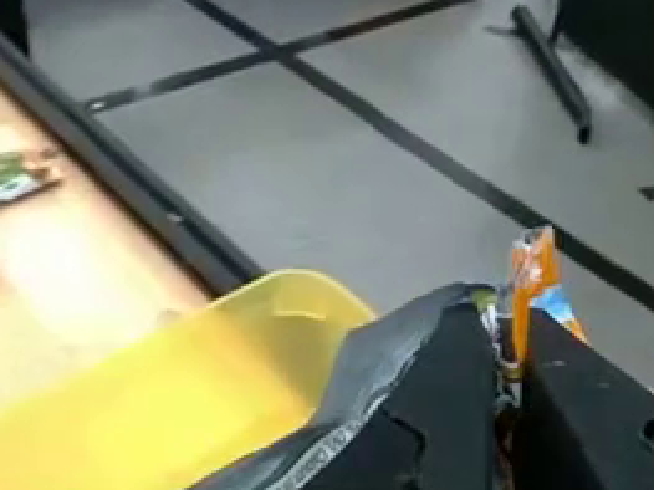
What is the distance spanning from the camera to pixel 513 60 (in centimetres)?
241.4

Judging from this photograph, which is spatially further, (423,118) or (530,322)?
(423,118)

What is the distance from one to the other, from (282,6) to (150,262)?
7.607 ft

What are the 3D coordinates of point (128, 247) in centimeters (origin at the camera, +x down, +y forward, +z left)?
(0.1, 40.4, 9.5)

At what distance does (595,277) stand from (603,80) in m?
0.922

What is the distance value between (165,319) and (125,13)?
7.519ft

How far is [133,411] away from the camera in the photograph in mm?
283

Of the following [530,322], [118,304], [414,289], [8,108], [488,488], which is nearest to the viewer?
[488,488]

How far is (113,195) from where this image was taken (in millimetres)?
433

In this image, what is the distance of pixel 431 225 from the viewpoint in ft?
5.878

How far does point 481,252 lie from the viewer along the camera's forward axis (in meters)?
1.726

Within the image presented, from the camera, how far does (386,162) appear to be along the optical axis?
195.7 cm

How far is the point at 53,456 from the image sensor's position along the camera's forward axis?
0.267m

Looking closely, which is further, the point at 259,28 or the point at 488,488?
the point at 259,28

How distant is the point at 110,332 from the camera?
0.362m

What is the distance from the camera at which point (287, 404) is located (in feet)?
1.086

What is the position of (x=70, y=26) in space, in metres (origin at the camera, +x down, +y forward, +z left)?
(-0.634, 2.381, 0.732)

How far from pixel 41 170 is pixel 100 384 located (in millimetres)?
202

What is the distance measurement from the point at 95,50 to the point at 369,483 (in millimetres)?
2382

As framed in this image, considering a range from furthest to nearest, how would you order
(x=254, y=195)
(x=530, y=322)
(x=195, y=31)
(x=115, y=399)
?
1. (x=195, y=31)
2. (x=254, y=195)
3. (x=115, y=399)
4. (x=530, y=322)

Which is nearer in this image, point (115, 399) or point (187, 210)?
point (115, 399)

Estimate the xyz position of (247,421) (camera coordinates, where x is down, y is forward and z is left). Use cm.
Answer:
(6.9, 32.5, 3.0)

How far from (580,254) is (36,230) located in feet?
4.923
